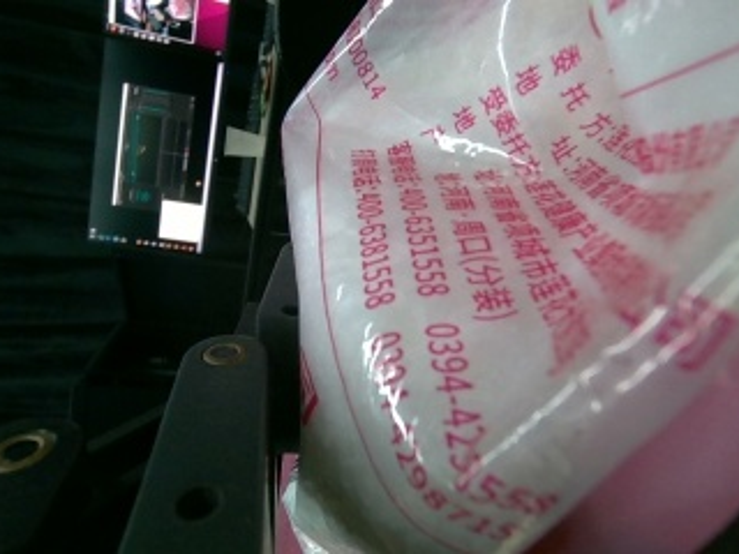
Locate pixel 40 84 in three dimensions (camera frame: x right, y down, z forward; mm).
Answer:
(-1663, -975, 2504)

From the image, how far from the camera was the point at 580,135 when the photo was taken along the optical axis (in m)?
0.090

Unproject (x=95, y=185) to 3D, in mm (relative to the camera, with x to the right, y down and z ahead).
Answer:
(-1331, -444, 2419)

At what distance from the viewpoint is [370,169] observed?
9.8 centimetres

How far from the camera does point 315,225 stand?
9.3 cm

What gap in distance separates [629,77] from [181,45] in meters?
2.638

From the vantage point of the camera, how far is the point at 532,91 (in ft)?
0.316

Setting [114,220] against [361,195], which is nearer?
[361,195]

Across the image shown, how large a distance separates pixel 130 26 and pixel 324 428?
2.715 metres

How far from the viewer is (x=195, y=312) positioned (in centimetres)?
282.5

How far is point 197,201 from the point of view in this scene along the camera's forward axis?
248.6 cm

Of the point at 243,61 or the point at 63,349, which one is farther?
the point at 63,349

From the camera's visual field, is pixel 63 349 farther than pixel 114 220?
Yes

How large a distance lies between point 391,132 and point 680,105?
0.054 m

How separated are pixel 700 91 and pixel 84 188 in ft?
10.030

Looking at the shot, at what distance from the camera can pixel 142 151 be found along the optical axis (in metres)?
2.394

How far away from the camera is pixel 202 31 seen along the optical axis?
7.601ft
